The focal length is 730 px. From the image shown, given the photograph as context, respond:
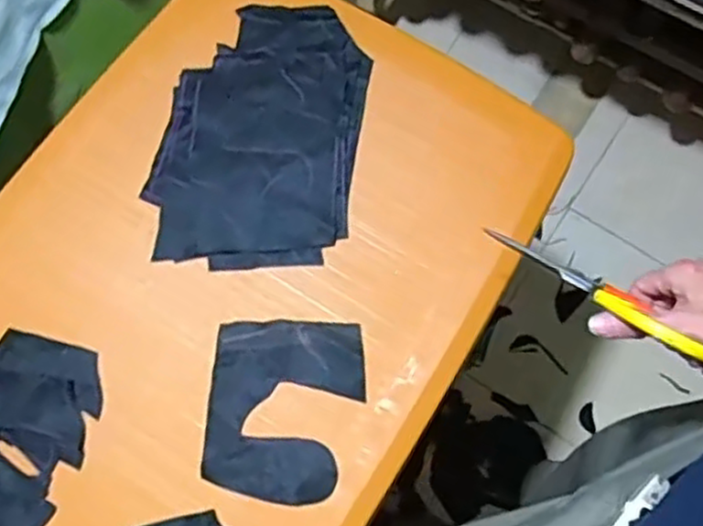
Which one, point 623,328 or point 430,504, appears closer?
point 623,328

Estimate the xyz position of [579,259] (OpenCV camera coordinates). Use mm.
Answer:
(467, -8, 1468)

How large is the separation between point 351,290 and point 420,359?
0.095m

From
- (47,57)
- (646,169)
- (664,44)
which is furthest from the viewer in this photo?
(646,169)

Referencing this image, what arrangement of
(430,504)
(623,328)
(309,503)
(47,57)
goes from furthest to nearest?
(430,504)
(47,57)
(309,503)
(623,328)

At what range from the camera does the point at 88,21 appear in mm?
988

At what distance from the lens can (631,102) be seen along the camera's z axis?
5.092 ft

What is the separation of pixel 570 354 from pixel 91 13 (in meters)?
1.020

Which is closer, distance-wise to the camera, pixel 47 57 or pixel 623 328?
pixel 623 328

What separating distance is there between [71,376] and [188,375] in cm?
11.0

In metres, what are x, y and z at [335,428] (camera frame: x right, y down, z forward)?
(-0.014, 0.152, 0.680)

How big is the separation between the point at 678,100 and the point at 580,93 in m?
0.296

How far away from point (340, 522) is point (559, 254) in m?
0.963

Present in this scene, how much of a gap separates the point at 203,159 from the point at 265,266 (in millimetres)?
133

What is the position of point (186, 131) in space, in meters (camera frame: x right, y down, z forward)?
(-0.170, -0.137, 0.765)

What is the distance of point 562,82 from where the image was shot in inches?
62.85

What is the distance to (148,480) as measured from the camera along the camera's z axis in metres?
0.680

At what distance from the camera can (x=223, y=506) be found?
0.669m

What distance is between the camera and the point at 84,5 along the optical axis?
0.974 m

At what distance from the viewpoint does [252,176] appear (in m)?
0.755

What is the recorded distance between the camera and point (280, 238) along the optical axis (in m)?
0.736

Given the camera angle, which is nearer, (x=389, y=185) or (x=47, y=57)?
(x=389, y=185)

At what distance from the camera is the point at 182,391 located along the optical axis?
2.302ft
